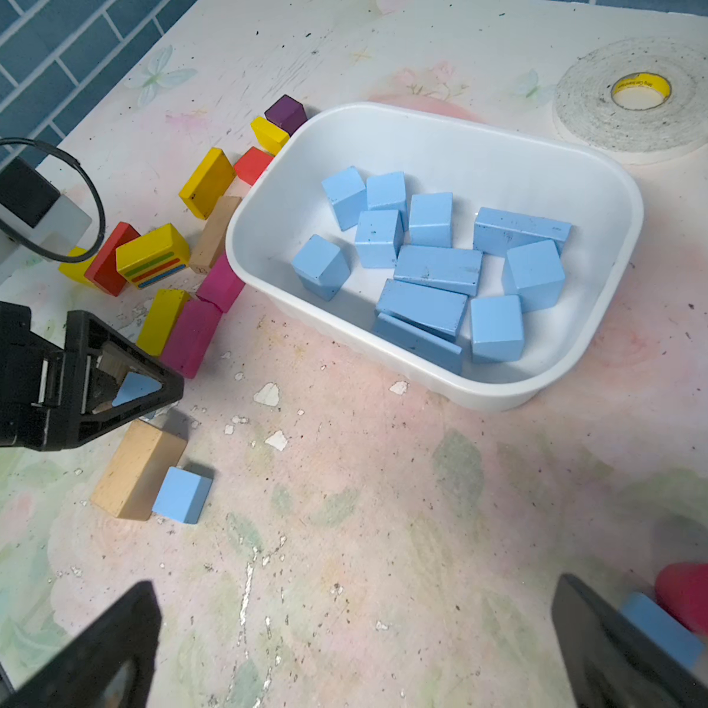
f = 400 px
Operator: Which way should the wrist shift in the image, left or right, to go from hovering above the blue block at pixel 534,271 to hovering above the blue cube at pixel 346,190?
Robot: left
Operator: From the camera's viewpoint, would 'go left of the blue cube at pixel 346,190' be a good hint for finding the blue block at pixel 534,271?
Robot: no
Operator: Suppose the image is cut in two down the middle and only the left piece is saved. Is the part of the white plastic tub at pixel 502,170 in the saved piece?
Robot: no
